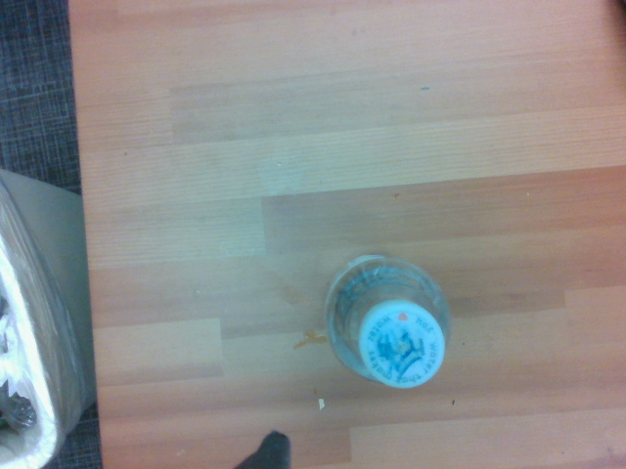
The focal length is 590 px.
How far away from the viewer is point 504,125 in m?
0.430

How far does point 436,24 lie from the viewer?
43.5cm

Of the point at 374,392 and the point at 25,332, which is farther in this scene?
the point at 25,332

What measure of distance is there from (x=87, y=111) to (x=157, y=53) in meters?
0.067

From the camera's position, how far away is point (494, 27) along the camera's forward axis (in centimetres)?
43.4

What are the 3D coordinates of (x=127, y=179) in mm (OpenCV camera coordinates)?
(-136, -36, 435)

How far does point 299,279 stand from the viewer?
430mm

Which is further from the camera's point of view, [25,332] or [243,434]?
[25,332]

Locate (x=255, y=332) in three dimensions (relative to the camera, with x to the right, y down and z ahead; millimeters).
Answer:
(-42, 75, 429)

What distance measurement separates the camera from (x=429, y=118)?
432 mm

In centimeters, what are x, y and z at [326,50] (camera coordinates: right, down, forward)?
(0.9, -13.1, 43.6)

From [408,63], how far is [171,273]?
0.230 meters

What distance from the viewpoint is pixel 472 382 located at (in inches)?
16.72

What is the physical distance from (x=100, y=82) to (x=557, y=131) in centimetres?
33.3

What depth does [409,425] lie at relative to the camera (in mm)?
425

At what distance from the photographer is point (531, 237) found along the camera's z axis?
1.400ft

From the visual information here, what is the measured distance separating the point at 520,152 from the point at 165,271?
270mm

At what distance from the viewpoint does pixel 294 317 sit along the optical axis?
16.89 inches

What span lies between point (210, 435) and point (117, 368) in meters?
0.082

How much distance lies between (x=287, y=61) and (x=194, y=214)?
0.131 metres

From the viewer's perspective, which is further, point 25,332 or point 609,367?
point 25,332
